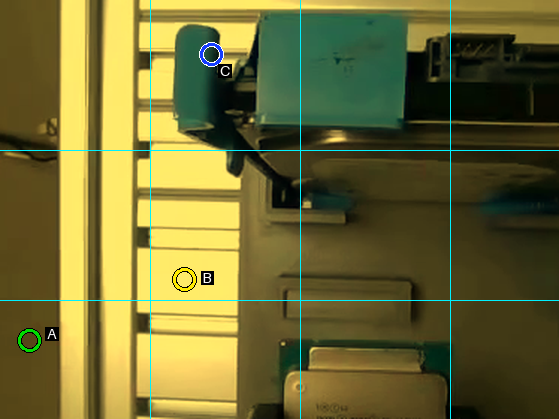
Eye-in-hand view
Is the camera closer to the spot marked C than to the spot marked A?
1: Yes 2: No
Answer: 1: Yes
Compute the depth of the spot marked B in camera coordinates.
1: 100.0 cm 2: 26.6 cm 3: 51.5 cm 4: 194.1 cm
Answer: 2: 26.6 cm
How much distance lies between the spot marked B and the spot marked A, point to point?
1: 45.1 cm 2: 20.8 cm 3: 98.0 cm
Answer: 3: 98.0 cm
